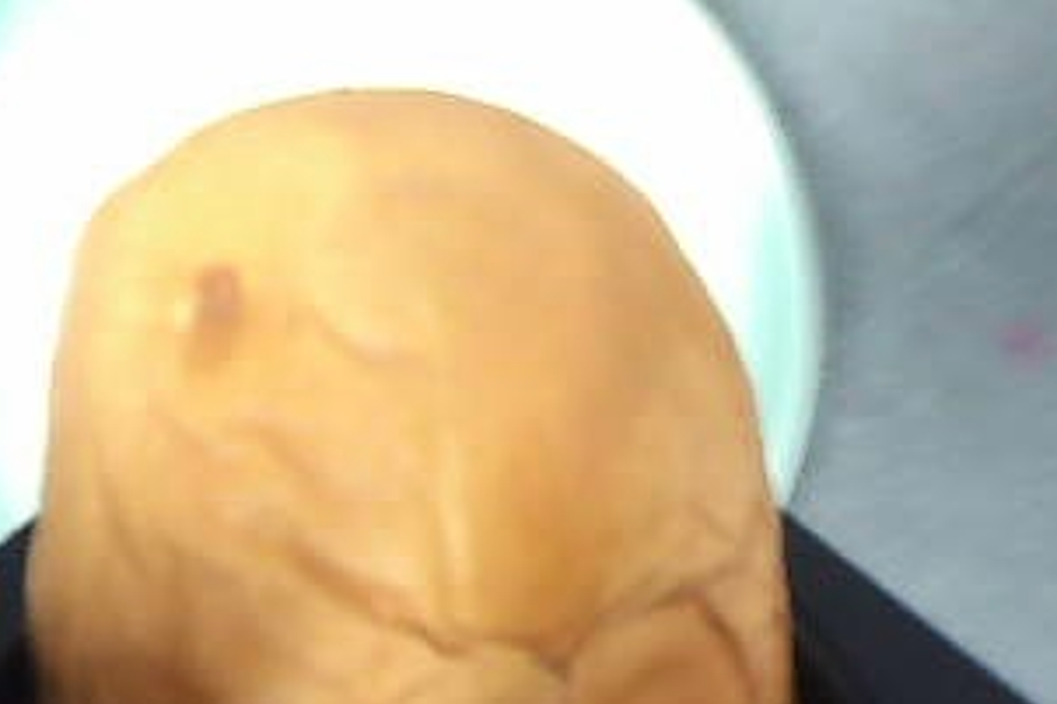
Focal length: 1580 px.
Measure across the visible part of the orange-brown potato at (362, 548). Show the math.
Physical size ≈ 4.6 cm
Endpoints: (33, 548), (782, 548)
Apparent size = 782 - 33 = 749 px
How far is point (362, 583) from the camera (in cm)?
8.5
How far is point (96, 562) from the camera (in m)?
0.09
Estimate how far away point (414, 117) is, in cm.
10.7
